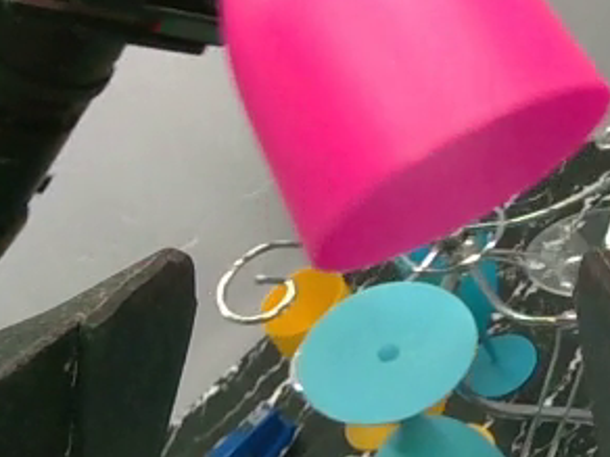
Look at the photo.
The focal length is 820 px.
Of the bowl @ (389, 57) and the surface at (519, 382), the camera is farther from the surface at (519, 382).
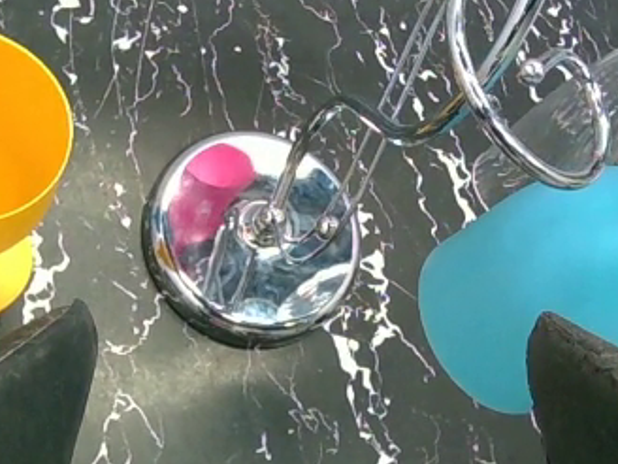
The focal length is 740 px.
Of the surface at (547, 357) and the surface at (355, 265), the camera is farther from the surface at (355, 265).
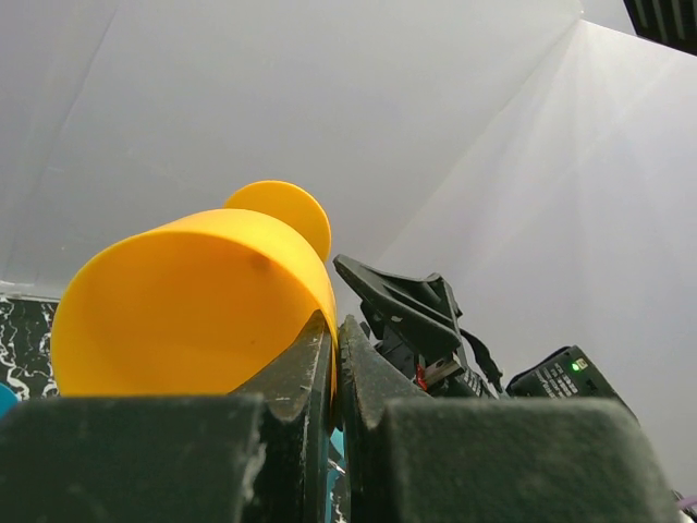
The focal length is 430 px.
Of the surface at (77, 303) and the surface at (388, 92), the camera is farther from the surface at (388, 92).
